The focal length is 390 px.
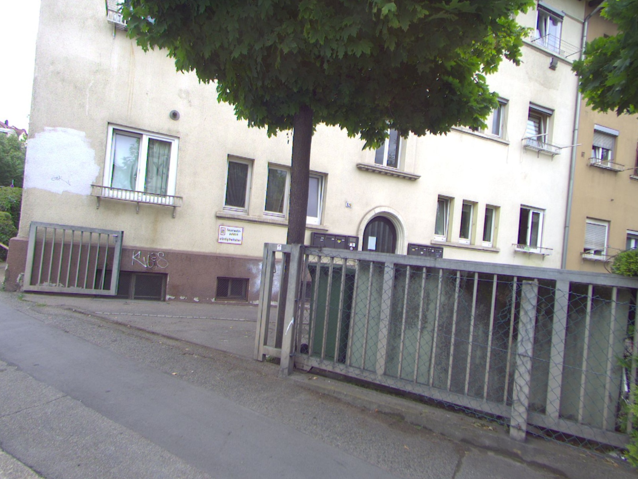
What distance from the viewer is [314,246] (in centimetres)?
382

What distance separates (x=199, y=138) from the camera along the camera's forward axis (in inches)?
305

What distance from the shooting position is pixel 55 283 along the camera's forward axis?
667cm

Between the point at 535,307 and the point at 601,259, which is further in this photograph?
the point at 601,259

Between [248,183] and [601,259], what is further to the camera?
[601,259]

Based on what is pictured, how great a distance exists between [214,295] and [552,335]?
6.22m

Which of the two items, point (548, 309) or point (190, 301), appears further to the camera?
point (190, 301)

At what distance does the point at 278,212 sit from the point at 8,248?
5011 mm

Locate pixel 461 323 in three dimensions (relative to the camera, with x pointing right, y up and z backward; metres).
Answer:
(1.18, -0.67, -3.24)

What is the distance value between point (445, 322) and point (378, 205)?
6360 mm

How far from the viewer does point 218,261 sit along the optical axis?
780 cm

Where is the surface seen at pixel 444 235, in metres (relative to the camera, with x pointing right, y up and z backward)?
(3.36, 0.10, -10.57)

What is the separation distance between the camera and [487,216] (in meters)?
11.5

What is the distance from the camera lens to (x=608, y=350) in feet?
9.06

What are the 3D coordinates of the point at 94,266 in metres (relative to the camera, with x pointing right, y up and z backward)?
(-3.94, -0.45, -6.91)

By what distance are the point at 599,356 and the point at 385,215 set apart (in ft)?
22.8

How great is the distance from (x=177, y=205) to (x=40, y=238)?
7.38 feet

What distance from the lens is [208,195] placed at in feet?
25.7

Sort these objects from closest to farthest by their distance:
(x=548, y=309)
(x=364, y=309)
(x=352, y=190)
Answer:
(x=548, y=309), (x=364, y=309), (x=352, y=190)

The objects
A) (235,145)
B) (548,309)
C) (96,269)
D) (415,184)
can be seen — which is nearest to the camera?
(548,309)

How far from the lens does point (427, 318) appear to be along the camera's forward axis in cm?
338

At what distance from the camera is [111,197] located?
7135mm

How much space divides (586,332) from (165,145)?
7.21m
